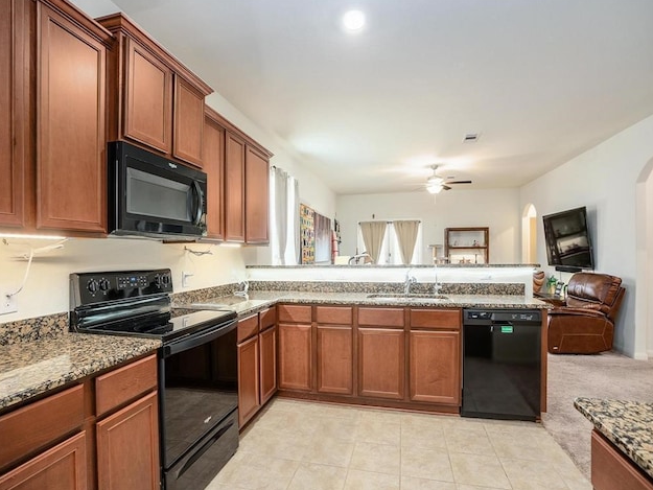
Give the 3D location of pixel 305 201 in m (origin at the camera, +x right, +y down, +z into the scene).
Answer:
(-0.34, -0.72, 5.76)

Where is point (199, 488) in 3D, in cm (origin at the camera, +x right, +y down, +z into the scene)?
(-68, 130, 186)

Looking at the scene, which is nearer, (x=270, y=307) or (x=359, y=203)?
(x=270, y=307)

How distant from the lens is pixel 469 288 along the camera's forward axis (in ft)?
10.3

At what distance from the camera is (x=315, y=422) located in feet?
8.64

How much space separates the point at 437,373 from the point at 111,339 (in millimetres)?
2230

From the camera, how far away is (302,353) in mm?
2975

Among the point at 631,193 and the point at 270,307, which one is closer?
the point at 270,307

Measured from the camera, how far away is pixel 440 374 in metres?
2.71

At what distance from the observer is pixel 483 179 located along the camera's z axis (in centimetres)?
681

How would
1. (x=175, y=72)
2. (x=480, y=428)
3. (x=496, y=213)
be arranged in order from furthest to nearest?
(x=496, y=213) > (x=480, y=428) > (x=175, y=72)

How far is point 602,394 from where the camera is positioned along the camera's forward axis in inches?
123

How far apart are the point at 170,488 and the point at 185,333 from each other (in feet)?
2.36

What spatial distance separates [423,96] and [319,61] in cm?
113

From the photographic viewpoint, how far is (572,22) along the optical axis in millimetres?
2179

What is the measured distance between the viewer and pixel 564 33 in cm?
229

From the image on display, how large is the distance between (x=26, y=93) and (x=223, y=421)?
6.16ft

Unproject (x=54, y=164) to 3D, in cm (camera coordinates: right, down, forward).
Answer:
(-110, -33, 141)

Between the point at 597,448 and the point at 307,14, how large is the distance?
2.39m

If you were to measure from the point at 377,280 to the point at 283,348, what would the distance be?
1075mm

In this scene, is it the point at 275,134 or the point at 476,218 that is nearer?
the point at 275,134

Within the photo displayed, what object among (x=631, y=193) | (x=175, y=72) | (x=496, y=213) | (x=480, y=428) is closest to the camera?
(x=175, y=72)

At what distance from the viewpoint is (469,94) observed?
10.4ft
